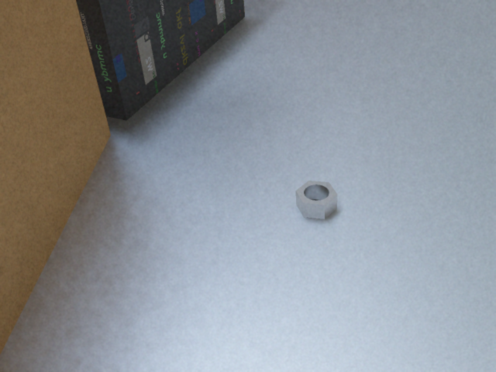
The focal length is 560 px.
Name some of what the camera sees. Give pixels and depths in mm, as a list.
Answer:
- nut (316, 193): 203 mm

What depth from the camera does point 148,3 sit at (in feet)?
0.83

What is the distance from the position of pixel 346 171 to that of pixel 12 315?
127 millimetres

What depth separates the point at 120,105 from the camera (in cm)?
25.2

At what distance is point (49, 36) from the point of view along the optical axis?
0.623 feet

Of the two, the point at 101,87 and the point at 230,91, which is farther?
the point at 230,91

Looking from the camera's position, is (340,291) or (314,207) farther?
(314,207)

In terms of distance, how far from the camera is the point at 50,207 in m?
0.19

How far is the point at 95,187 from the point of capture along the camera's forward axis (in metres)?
0.22

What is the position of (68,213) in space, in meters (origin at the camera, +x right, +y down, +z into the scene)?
(-0.066, 0.010, 0.205)

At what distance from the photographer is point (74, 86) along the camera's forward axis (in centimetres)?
21.0

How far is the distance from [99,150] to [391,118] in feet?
0.42

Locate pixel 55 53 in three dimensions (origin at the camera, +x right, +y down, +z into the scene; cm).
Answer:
(-6.7, -4.6, 19.4)

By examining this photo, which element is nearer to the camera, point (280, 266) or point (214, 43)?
point (280, 266)

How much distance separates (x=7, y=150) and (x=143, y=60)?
108mm

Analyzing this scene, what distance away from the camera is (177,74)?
0.29 metres

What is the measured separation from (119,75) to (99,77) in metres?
0.01

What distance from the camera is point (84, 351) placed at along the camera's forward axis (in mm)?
159
